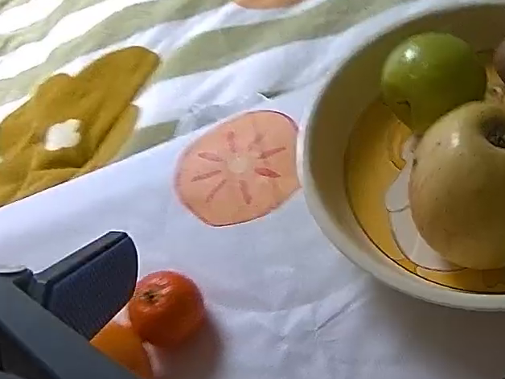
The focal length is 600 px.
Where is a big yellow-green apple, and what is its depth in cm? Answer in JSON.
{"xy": [488, 176], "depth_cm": 23.4}
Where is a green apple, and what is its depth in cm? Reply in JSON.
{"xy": [430, 75], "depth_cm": 30.3}
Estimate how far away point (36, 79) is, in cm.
80.7
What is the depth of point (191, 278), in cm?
30.5
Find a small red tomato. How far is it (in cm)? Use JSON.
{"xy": [166, 307], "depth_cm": 26.6}
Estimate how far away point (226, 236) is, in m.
0.32
